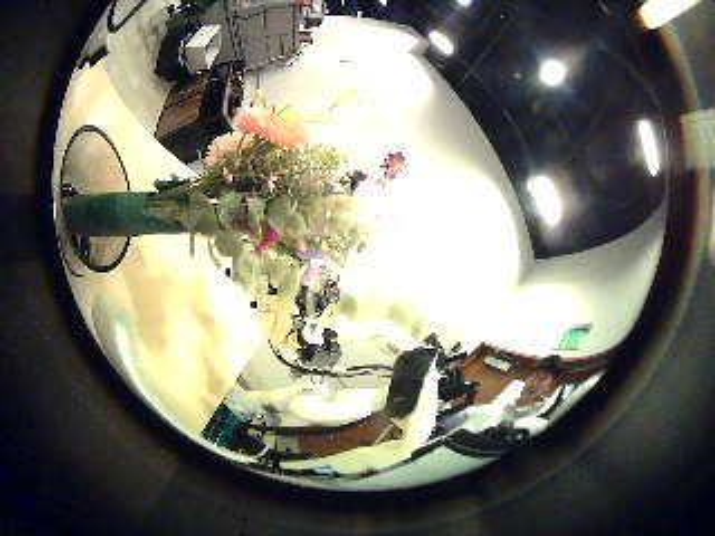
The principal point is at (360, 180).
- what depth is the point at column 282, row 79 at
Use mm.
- I'd say 1706 millimetres.
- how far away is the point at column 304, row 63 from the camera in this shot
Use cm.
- 188.1 centimetres or so.
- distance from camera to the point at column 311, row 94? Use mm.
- I'd say 1688 millimetres.
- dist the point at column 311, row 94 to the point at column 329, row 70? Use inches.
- My estimate is 20.9 inches.
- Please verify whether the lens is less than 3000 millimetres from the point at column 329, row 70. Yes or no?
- Yes
